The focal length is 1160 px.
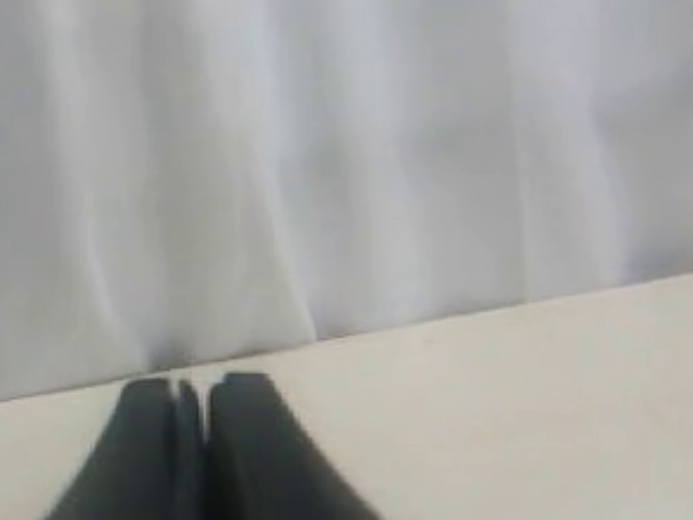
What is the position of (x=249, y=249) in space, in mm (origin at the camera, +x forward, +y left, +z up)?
(679, 56, 6)

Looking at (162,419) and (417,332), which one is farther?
(417,332)

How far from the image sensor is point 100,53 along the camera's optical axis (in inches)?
24.66

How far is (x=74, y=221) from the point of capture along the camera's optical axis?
651 mm

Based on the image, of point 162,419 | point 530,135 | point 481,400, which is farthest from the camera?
point 530,135

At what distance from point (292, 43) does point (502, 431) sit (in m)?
0.24

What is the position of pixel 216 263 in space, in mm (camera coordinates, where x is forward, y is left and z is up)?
(681, 76, -2)

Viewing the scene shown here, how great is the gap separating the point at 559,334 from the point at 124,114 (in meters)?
0.28

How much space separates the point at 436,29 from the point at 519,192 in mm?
112

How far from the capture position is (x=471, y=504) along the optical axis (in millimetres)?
541

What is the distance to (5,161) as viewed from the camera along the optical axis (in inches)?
25.14

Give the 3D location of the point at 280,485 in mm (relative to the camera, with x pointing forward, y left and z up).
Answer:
(92, 5, -18)

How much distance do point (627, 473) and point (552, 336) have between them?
146 mm

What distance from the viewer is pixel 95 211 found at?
65.4 cm

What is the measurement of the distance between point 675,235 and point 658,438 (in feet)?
0.66

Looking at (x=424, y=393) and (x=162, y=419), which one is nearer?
(x=162, y=419)

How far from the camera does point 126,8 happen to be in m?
0.62

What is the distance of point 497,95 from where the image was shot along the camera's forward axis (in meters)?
0.68

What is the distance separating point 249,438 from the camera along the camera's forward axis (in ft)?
0.33

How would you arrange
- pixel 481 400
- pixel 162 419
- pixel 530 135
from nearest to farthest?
pixel 162 419 < pixel 481 400 < pixel 530 135

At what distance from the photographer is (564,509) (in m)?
0.53

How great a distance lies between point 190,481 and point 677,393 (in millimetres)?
548

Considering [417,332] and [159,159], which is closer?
[159,159]
